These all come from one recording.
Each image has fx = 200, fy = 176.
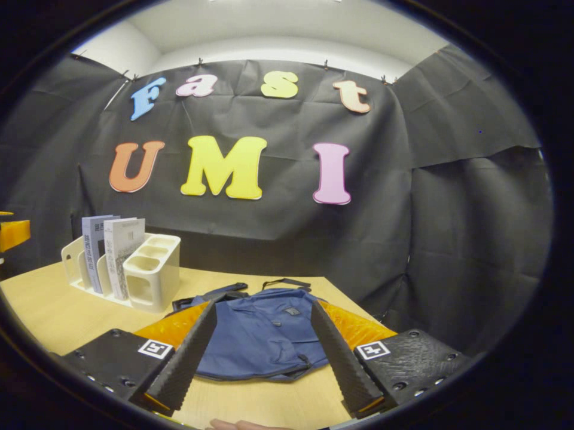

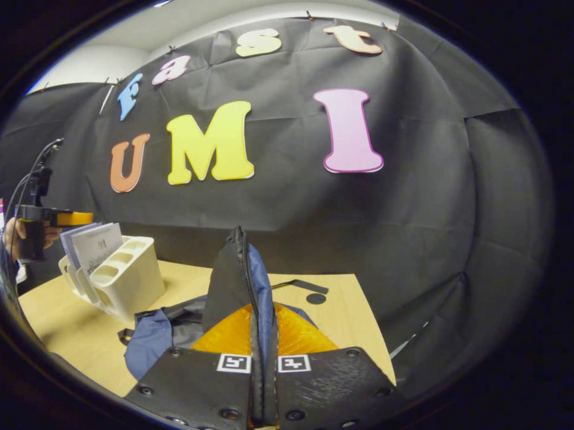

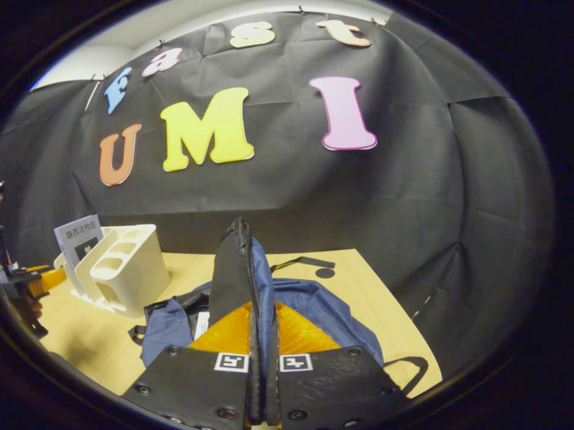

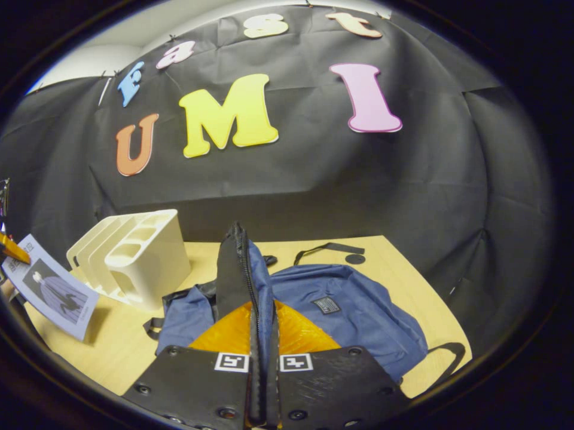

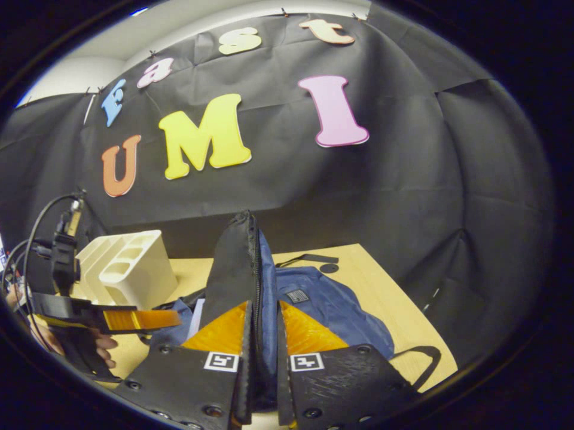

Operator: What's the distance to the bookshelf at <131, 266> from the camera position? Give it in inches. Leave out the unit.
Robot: 11.9
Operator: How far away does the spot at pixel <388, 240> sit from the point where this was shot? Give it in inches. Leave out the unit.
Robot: 24.1
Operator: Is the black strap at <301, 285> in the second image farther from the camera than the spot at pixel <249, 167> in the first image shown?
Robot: no
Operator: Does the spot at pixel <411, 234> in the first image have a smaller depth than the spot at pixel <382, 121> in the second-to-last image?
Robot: no
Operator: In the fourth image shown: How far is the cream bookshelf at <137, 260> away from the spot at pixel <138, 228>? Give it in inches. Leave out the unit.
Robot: 6.3
